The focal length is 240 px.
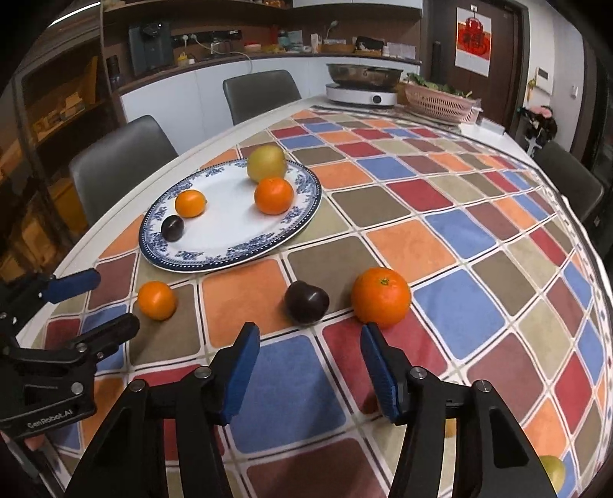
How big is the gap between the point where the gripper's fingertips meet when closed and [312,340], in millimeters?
26

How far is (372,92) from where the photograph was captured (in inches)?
21.64

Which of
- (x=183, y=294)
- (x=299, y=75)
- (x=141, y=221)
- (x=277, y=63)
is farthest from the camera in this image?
(x=299, y=75)

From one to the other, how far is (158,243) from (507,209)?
0.453 m

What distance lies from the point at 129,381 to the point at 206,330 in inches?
3.18

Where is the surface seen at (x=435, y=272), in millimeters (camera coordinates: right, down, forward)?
(107, 7, 183)

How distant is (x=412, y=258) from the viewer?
0.638 ft

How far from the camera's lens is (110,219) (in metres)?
0.278

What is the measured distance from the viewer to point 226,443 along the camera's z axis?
0.104m

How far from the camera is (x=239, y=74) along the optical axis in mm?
914

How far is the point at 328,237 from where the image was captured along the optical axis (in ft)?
0.705

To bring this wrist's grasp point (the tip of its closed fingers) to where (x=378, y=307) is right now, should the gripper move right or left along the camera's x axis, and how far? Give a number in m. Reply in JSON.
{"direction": "right", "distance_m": 0.040}

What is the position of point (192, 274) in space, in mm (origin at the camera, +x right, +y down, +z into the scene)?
(-105, 9, 193)

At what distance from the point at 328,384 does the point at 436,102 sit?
70.9 centimetres

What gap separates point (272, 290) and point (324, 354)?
0.210 ft

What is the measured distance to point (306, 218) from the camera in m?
0.211

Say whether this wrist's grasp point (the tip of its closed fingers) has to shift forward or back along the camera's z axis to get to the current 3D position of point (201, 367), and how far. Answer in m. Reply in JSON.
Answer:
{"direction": "back", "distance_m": 0.052}

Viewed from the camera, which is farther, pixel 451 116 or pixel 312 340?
pixel 451 116

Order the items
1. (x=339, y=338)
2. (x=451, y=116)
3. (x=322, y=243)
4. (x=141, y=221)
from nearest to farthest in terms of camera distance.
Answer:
(x=339, y=338), (x=322, y=243), (x=141, y=221), (x=451, y=116)

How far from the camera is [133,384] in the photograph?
6.1 cm

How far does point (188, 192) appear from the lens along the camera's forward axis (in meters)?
0.230

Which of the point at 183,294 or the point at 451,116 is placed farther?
the point at 451,116

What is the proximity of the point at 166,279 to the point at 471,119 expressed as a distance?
1.039 m

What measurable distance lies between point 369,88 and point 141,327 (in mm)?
798

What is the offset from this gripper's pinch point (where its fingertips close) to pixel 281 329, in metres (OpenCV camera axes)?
(-0.020, 0.008, 0.028)

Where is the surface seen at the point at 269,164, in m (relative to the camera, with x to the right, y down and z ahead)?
(-0.047, -0.114, 0.250)

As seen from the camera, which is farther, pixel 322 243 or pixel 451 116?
pixel 451 116
